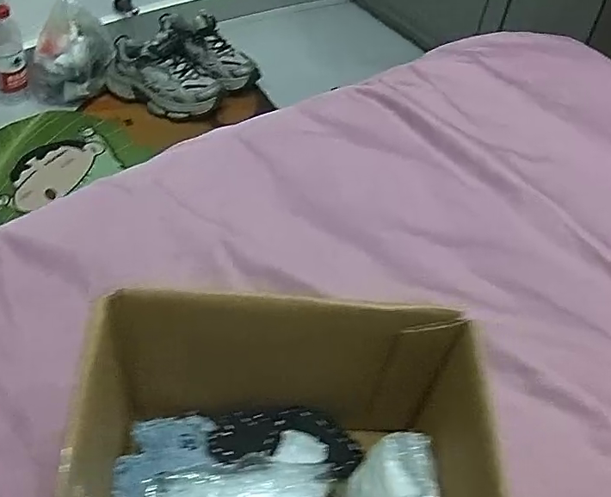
Is the spot at pixel (452,112) or is the spot at pixel (275,40) the farther one from the camera?
A: the spot at pixel (452,112)
B: the spot at pixel (275,40)
B: the spot at pixel (275,40)
The spot at pixel (502,300) and the spot at pixel (188,125): which is further from the camera?
A: the spot at pixel (502,300)
B: the spot at pixel (188,125)
B: the spot at pixel (188,125)
Can you tell me which is farther away, the spot at pixel (41,71) or the spot at pixel (115,393)?
A: the spot at pixel (115,393)
B: the spot at pixel (41,71)
B: the spot at pixel (41,71)
